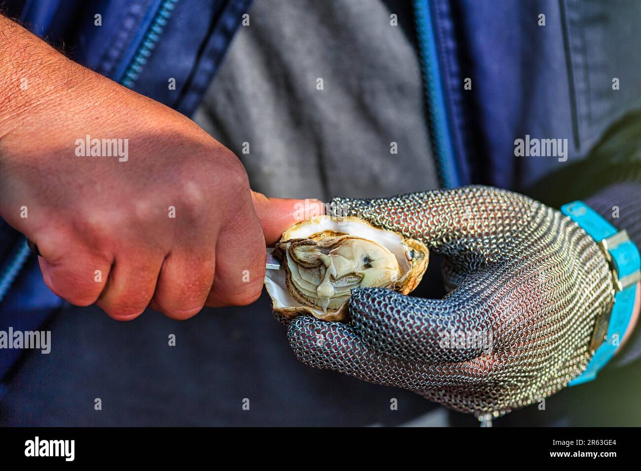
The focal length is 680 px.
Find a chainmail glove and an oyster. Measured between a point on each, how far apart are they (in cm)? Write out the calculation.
Chainmail glove: at (484, 302), depth ≈ 25.7 cm
Oyster: at (340, 266), depth ≈ 27.8 cm
Gap in the image plane ≈ 5.6 cm
Depth gap = 27.8 − 25.7 = 2.1 cm
Straight-line distance = √(gap in the image plane² + depth gap²) = √(5.6² + 2.1²) = 6.0 cm
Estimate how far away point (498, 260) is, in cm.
28.3
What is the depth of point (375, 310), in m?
0.245
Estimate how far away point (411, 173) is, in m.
0.328
